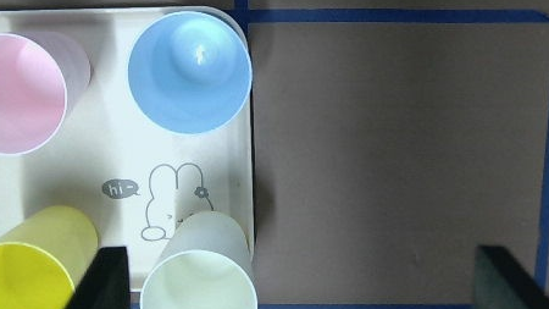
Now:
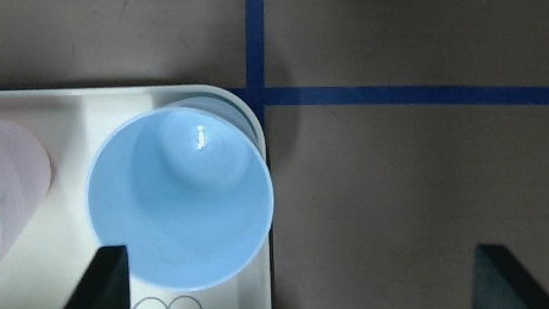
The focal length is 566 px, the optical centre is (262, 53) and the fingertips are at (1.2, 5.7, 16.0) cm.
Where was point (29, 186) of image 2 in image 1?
[79, 75]
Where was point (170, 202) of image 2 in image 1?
[179, 89]
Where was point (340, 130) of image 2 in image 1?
[303, 41]
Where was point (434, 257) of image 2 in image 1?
[370, 135]
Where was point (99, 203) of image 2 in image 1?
[134, 79]
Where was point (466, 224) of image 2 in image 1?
[393, 110]
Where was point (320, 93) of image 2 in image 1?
[288, 13]
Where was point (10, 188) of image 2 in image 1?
[69, 73]
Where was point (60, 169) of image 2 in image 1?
[96, 69]
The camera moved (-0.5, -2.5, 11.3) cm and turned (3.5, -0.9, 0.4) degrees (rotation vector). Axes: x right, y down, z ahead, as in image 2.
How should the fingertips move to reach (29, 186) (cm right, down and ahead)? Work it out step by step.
In image 1: (79, 75)
Lens distortion: small
Corrected for the turn = (79, 75) rotated by (-3.5, 0.9, -0.4) degrees = (88, 111)
Disparity in y = 111 - 186 = -75 px
Pixels from centre = 111 - 53 = 58 px
Depth = (focal length * move down - pixels from centre * move ahead) / disparity = (566 * (-2.5) - 58 * 11.3) / (-75) = (-1415 - 655.4) / (-75) = -2070.4 / (-75) = 27.6 cm
Right of the camera = (x - centre x) * depth / focal length = (29 - 262) * 27.6 / 566 = -11.4 cm
Down from the camera = (y - centre y) * depth / focal length = (186 - 53) * 27.6 / 566 = 6.5 cm
Offset = (right, down, depth) - fingertips = (-11.4, 6.5, 27.6) - (1.2, 5.7, 16.0) = (-12.6, 0.8, 11.6) cm
Between the fingers? no
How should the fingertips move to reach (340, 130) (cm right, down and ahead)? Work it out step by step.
In image 1: (303, 41)
Lens distortion: small
Corrected for the turn = (303, 41) rotated by (-3.5, 0.9, -0.4) degrees = (312, 75)
Disparity in y = 75 - 130 = -55 px
Pixels from centre = 75 - 53 = 22 px
Depth = (focal length * move down - pixels from centre * move ahead) / disparity = (566 * (-2.5) - 22 * 11.3) / (-55) = (-1415 - 248.6) / (-55) = -1663.6 / (-55) = 30.2 cm
Right of the camera = (x - centre x) * depth / focal length = (340 - 262) * 30.2 / 566 = 4.2 cm
Down from the camera = (y - centre y) * depth / focal length = (130 - 53) * 30.2 / 566 = 4.1 cm
Offset = (right, down, depth) - fingertips = (4.2, 4.1, 30.2) - (1.2, 5.7, 16.0) = (3.0, -1.6, 14.2) cm
Between the fingers? no
